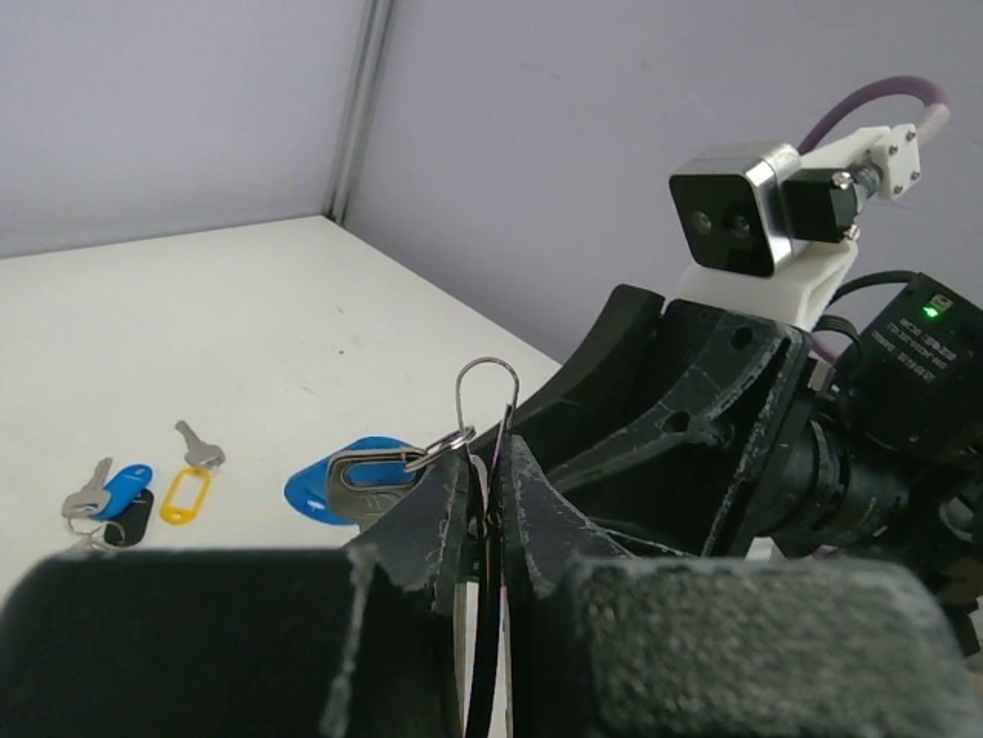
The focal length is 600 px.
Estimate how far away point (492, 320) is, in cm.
83.1
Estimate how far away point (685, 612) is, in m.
0.034
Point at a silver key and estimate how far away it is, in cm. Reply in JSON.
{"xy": [203, 454], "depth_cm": 43.6}
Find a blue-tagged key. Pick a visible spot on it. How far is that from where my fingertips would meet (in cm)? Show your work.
Where the fingertips would meet: at (492, 448), depth: about 14.9 cm
Blue-tagged key: at (131, 477), depth: about 39.5 cm
Forward = object depth - fingertip depth = 39.5 - 14.9 = 24.6 cm
Right of the fingertips: about -23.9 cm
Down from the fingertips: about 5.0 cm
Total distance = sqrt(forward^2 + right^2 + down^2) = sqrt(24.6^2 + (-23.9)^2 + 5.0^2) = 34.7 cm
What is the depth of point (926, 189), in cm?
54.5
